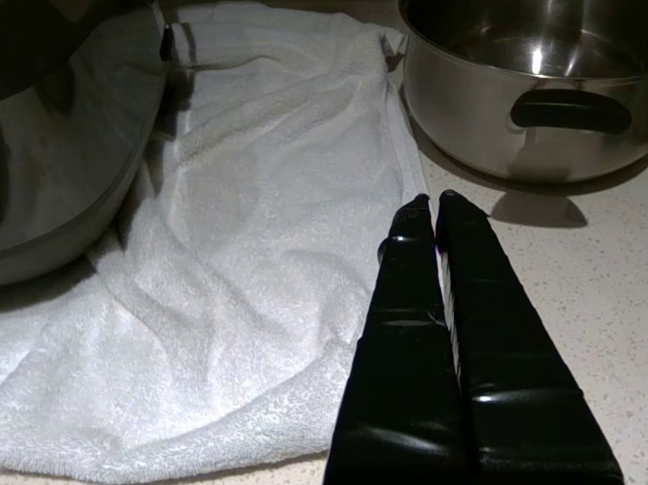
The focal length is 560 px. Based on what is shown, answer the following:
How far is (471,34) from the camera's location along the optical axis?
0.53 metres

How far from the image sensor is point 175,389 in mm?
339

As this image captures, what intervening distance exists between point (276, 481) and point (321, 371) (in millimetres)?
62

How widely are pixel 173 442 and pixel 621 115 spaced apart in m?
0.31

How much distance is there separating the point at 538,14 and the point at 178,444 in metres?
0.49

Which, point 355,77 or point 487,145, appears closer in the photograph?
point 487,145

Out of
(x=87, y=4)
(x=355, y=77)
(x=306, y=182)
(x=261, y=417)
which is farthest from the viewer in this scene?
(x=355, y=77)

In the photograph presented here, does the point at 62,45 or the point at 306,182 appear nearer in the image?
the point at 62,45

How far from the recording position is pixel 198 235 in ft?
1.42

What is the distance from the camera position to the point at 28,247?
0.35m

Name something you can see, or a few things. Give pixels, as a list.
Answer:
- steel pan (553, 62)

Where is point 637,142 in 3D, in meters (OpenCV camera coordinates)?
(0.229, -0.074, 0.382)

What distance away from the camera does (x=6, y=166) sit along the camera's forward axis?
0.32 m

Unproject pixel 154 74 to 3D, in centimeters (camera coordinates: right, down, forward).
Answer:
(-13.6, -13.7, 47.3)

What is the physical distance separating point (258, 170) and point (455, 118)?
17.2 cm

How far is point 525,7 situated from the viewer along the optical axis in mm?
526

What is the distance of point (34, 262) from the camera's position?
14.38 inches

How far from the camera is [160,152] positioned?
498mm
